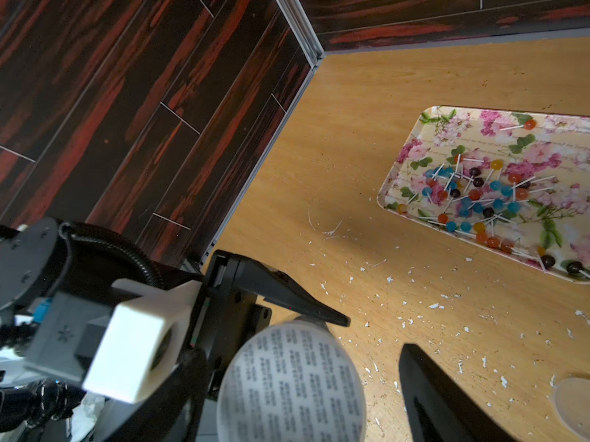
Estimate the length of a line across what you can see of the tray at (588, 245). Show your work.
True size ~ 21.4 cm
Edges: (491, 250), (542, 113)
Apparent size = sqrt((542 - 491)**2 + (250 - 113)**2) = 146 px
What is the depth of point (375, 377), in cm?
37.4
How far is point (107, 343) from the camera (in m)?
0.091
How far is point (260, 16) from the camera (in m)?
0.658
